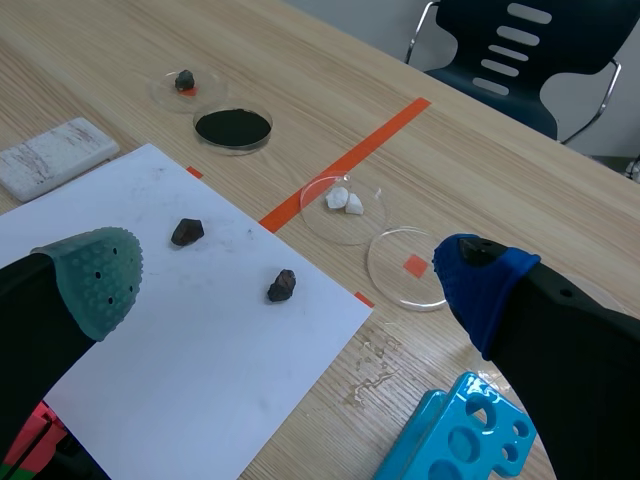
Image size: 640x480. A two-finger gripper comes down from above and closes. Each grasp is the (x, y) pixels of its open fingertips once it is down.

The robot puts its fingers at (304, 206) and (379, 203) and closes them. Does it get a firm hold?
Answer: Yes

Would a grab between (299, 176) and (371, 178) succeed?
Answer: No

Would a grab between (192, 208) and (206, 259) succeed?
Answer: Yes

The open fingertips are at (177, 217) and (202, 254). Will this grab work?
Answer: Yes

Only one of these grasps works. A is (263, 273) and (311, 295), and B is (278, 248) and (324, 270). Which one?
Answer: A

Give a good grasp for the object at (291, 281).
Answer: [[256, 286], [306, 291]]

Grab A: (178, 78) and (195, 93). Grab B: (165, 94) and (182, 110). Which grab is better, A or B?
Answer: A

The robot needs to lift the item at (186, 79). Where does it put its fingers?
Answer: [[175, 74], [198, 96]]

